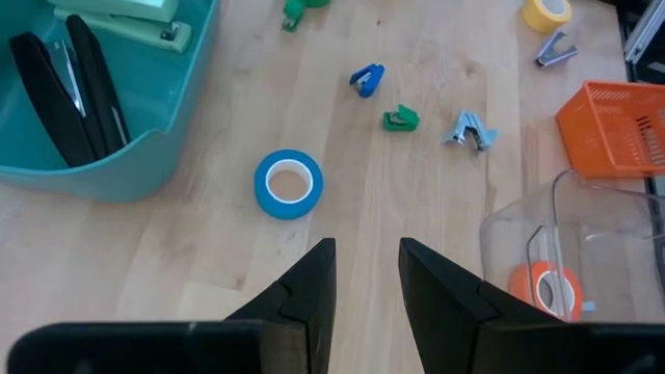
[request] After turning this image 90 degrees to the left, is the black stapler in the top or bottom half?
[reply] Bottom
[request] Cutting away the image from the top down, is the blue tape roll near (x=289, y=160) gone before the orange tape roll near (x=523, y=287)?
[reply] Yes
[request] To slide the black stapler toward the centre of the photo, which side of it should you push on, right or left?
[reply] Left
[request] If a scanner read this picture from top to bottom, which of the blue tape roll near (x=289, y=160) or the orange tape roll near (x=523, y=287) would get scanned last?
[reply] The orange tape roll
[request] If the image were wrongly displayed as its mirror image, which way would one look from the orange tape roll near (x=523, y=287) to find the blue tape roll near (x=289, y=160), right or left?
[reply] Right
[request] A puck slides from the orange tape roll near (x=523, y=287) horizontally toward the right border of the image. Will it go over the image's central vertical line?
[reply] No
